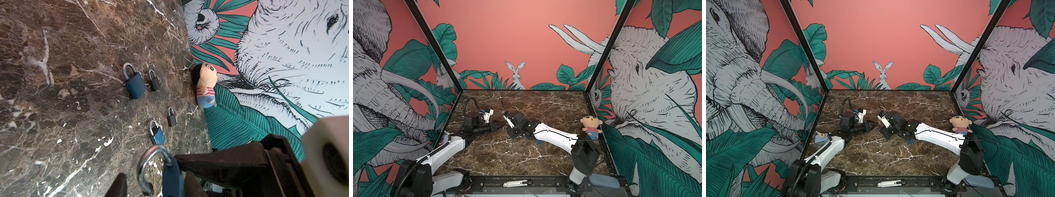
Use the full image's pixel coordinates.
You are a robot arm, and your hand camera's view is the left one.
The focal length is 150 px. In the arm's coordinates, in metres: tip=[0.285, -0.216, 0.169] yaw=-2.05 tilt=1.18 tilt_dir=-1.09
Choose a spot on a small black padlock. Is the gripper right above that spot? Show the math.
Small black padlock: pixel (155, 80)
Spot straight below the gripper: (138, 179)
Offset right in the picture ≈ 0.206 m
Offset up in the picture ≈ 0.186 m
Picture right, in the arm's axes = (cos(yaw), sin(yaw)) = (cos(-2.05), sin(-2.05)) = (-0.461, -0.887)
Picture up, in the arm's axes = (-sin(yaw), cos(yaw)) = (0.887, -0.461)
Move = offset right × picture right + offset up × picture up = 0.206 × (-0.461, -0.887) + 0.186 × (0.887, -0.461) = (0.070, -0.268) m
Goal = tip + move = (0.285, -0.216) + (0.070, -0.268) = (0.355, -0.484) m
Length of the move = √(0.070² + (-0.268)²) = 0.277 m
Lined up (within 0.02 m)? 0.277 ≥ 0.02, so no
